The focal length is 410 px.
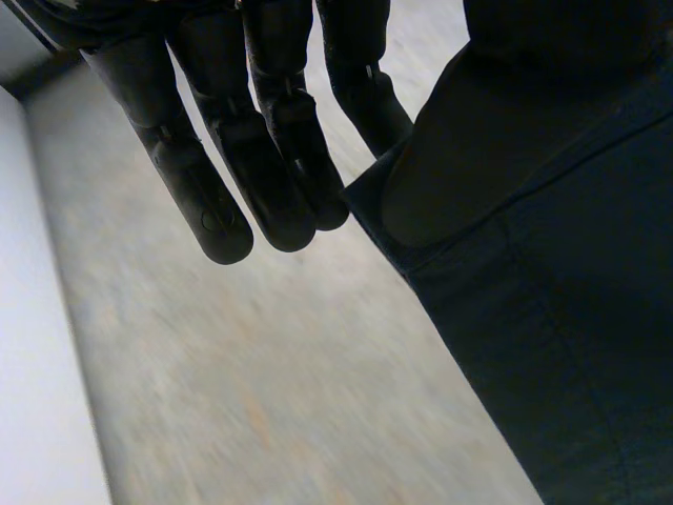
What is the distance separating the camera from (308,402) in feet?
1.820

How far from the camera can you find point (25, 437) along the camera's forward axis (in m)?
0.527

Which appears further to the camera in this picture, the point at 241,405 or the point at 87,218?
the point at 87,218

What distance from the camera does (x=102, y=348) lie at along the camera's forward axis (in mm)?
686

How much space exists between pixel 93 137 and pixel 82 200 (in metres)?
0.207

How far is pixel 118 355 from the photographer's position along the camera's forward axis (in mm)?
670

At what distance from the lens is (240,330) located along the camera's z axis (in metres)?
0.636

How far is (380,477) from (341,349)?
16.6 centimetres

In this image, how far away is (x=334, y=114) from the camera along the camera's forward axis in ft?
2.714

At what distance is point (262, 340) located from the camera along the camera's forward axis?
0.618 m

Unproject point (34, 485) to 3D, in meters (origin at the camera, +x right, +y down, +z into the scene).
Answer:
(-0.369, 0.280, 0.499)

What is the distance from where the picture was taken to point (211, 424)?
574 mm

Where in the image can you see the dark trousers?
(568, 317)

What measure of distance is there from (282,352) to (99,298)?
38.4 centimetres

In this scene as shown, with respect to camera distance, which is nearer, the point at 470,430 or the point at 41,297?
the point at 470,430

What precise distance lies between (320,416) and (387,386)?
0.317 ft

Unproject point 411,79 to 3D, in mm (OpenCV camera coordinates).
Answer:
(147, -351, 816)

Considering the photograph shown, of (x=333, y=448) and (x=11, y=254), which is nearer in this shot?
(x=333, y=448)
